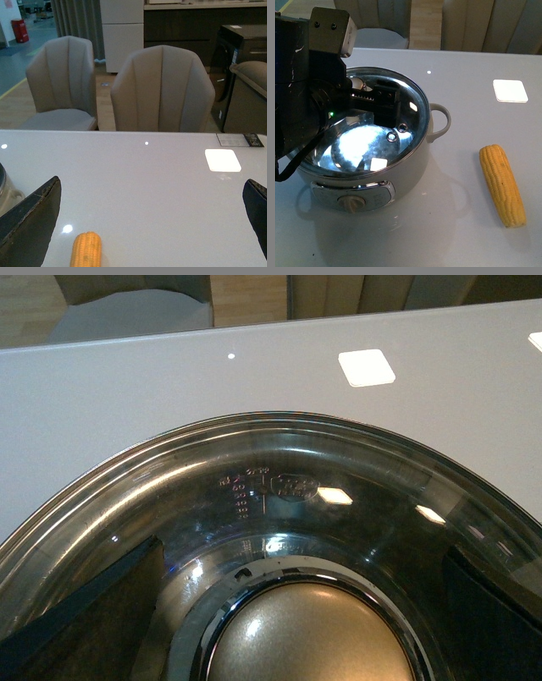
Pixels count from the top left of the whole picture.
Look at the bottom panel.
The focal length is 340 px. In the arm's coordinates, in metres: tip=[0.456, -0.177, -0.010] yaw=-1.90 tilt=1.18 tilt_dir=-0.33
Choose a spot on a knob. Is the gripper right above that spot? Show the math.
Knob: at (313, 631)
Where the gripper would land: (271, 663)
Error right in the image ≈ 0.001 m
Error up in the image ≈ -0.025 m, after correcting for the viewing angle (in raw pixels, the point is above the landing spot)
Image right, in the arm's axes = (cos(yaw), sin(yaw)) = (cos(-1.90), sin(-1.90)) = (-0.323, -0.946)
Image up, in the arm's axes = (-sin(yaw), cos(yaw)) = (0.946, -0.323)
Move = error right × image right + error up × image up = 0.001 × (-0.323, -0.946) + (-0.025) × (0.946, -0.323) = (-0.024, 0.007) m
Goal = tip + move = (0.456, -0.177) + (-0.024, 0.007) = (0.432, -0.170) m
Distance to move = √((-0.024)² + 0.007²) = 0.025 m
Lined up (within 0.02 m)? 0.025 ≥ 0.02, so no
